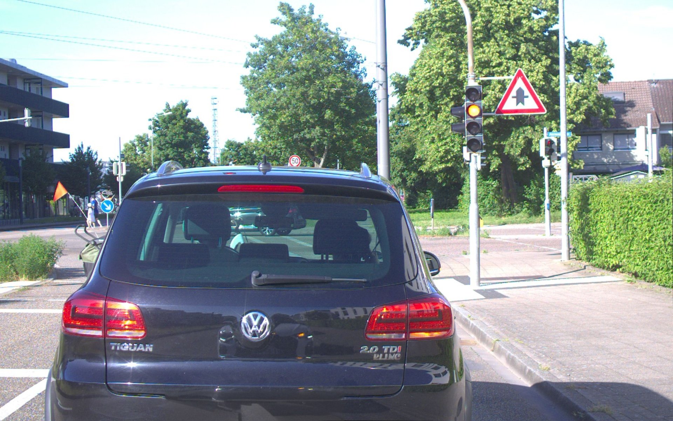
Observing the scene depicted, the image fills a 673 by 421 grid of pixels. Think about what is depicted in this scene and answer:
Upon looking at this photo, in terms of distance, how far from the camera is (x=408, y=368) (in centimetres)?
473

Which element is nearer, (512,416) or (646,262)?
(512,416)

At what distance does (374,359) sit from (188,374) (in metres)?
0.73

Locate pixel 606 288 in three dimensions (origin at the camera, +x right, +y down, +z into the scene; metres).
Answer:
(4.12, 1.23, 18.18)

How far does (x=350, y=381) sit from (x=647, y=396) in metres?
4.60

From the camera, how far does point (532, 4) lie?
49875 millimetres

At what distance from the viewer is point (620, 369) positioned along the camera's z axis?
9871mm

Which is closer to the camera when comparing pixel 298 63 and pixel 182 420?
pixel 182 420

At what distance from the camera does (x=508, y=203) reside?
5595 cm

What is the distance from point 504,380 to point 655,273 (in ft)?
29.2

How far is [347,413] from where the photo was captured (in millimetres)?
4625

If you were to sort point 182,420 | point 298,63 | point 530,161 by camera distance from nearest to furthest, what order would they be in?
point 182,420 < point 530,161 < point 298,63

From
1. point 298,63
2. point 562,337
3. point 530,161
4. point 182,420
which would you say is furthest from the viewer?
point 298,63

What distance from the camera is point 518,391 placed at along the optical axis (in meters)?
9.71

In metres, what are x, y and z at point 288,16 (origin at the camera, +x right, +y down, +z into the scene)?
(-2.65, -10.98, 69.94)

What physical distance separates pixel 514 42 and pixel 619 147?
77.0 feet

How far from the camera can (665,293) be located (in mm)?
16896

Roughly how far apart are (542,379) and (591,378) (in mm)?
465

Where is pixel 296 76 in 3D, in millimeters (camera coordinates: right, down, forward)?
(-2066, -7097, 66200)

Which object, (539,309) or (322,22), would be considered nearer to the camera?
(539,309)

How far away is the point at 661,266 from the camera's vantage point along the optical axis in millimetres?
17923

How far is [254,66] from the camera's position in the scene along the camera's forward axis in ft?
226

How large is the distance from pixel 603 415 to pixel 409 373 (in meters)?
3.53
